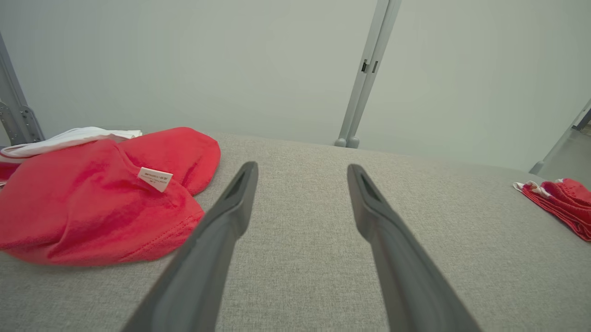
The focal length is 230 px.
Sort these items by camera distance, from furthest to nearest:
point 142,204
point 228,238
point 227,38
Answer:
point 227,38
point 142,204
point 228,238

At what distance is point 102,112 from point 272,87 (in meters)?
0.503

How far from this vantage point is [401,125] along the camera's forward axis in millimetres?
775

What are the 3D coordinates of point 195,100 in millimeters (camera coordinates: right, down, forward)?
(-285, -167, 651)

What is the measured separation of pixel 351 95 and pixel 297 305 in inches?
24.45

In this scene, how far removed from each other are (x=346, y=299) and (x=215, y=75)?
2.010 ft

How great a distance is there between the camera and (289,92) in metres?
0.666

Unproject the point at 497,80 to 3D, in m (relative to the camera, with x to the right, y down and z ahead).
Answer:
(0.677, -0.255, 0.720)

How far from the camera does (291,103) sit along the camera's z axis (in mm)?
684

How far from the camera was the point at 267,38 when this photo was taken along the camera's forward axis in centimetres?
58.5

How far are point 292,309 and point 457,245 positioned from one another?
0.686 ft

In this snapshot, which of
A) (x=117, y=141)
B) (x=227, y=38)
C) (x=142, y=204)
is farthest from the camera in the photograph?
(x=227, y=38)

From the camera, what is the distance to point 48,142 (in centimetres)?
24.6

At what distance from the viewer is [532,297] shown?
21.4 centimetres

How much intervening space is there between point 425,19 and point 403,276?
0.758 meters

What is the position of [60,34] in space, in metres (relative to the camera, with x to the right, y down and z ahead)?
(-0.582, -0.308, 0.529)

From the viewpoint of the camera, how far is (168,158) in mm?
248

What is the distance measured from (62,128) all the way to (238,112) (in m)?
0.537

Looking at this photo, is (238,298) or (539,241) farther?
(539,241)

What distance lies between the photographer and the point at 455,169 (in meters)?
0.447

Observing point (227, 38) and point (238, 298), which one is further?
point (227, 38)

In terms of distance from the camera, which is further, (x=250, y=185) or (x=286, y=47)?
(x=286, y=47)

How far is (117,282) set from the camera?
0.172m
